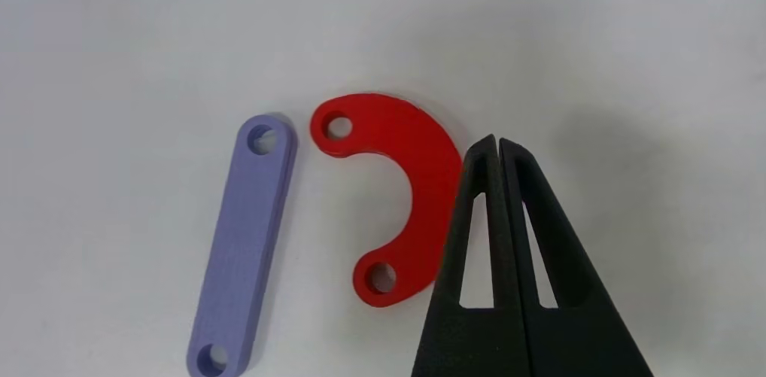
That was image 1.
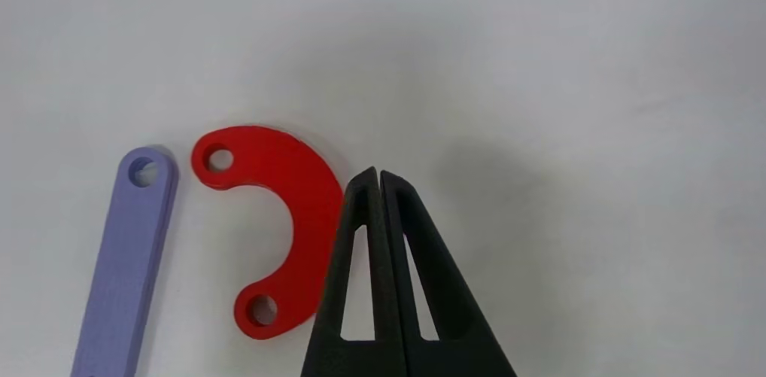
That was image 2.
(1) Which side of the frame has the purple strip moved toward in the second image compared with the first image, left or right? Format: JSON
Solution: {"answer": "left"}
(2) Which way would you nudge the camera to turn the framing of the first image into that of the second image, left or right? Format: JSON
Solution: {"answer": "right"}
